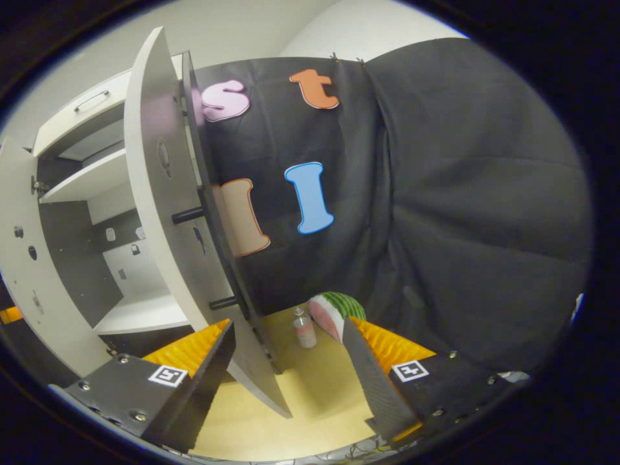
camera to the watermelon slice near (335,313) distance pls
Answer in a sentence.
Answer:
Along the camera's viewing axis, the watermelon slice near (335,313) is 600 millimetres out.
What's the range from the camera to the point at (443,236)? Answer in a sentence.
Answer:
The estimated depth of the point at (443,236) from the camera is 666 millimetres.
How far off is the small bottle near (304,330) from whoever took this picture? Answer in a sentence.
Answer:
Relative to the camera, the small bottle near (304,330) sits at a depth of 586 millimetres.
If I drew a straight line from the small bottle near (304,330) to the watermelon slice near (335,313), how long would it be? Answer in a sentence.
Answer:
The distance separating the small bottle near (304,330) and the watermelon slice near (335,313) is roughly 116 millimetres.
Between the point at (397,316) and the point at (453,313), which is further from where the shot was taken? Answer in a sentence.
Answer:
Ranking the point at (453,313) and the point at (397,316) by depth, the farther comes out as the point at (397,316).
